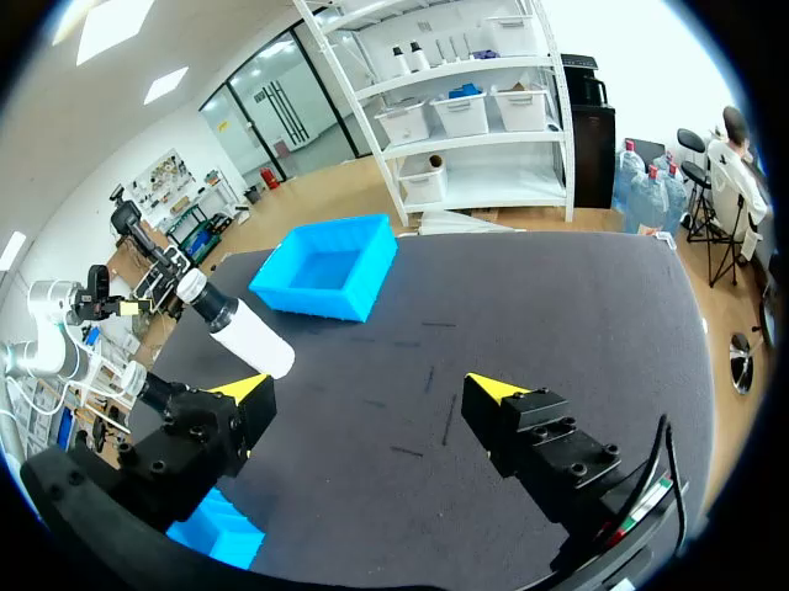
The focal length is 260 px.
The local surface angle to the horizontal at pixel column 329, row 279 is 1°.
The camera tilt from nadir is 45°.
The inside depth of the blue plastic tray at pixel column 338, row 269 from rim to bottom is 6.7 cm.
